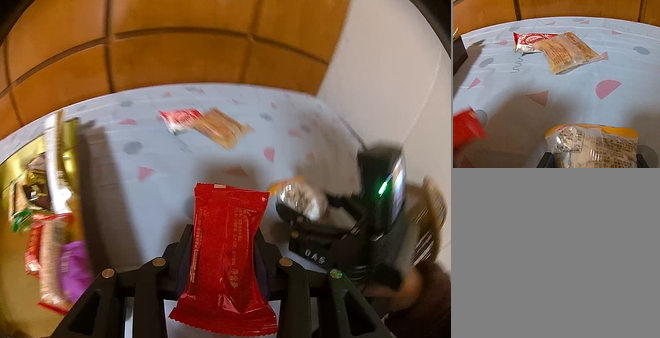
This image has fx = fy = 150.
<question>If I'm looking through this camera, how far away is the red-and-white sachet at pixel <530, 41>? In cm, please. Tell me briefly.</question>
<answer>26.2 cm, roughly.</answer>
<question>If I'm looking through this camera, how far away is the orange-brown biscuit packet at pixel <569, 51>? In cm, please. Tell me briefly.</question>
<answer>22.0 cm, roughly.</answer>
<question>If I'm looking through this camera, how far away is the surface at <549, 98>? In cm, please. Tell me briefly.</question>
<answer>17.3 cm, roughly.</answer>
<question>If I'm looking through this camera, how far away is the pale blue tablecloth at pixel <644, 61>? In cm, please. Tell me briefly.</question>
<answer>21.2 cm, roughly.</answer>
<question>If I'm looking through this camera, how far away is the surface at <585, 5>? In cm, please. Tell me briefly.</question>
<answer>40.7 cm, roughly.</answer>
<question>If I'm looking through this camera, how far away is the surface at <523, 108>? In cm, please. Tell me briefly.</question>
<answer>16.8 cm, roughly.</answer>
